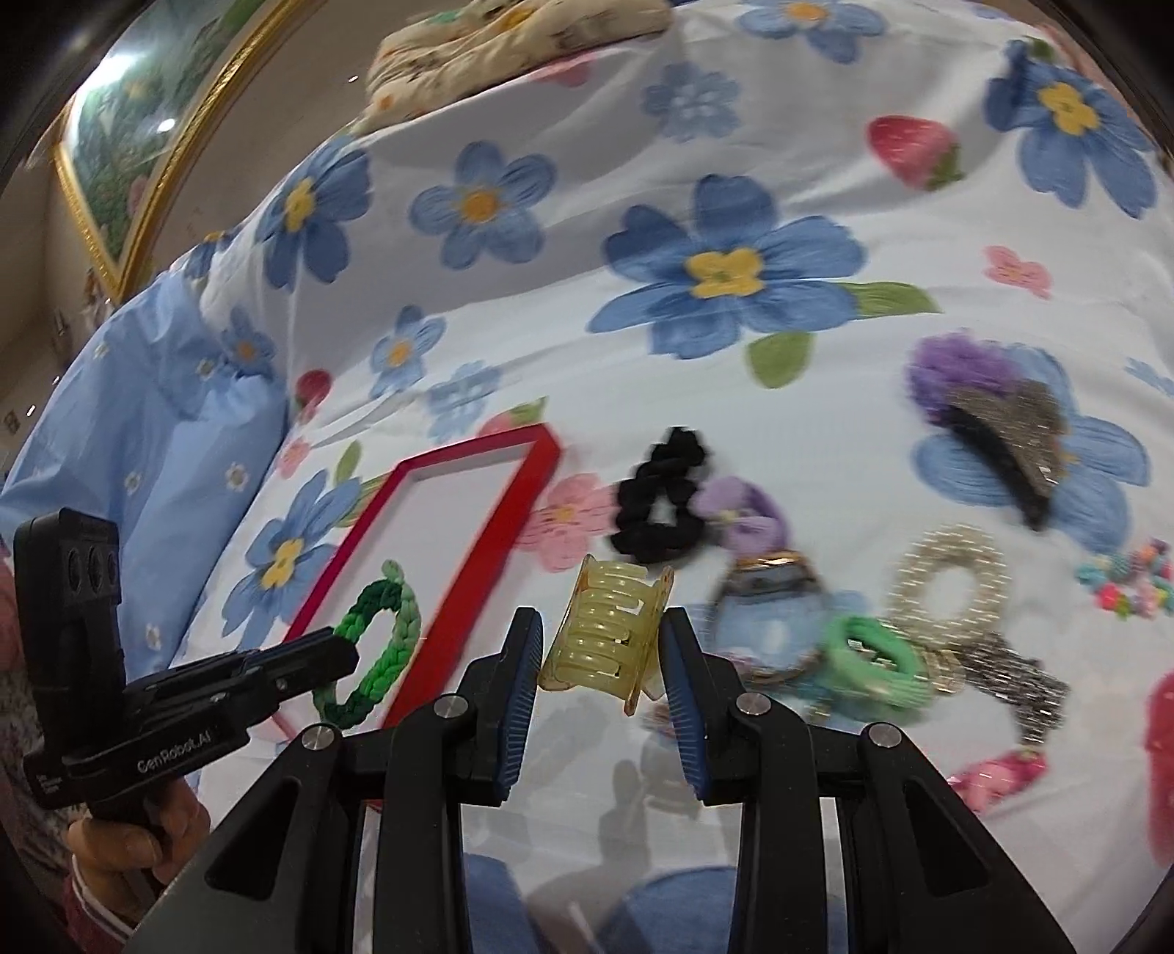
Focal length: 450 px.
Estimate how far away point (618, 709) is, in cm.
19.3
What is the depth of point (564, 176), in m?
0.413
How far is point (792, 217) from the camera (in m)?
0.377
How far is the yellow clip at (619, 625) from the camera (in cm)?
12.6
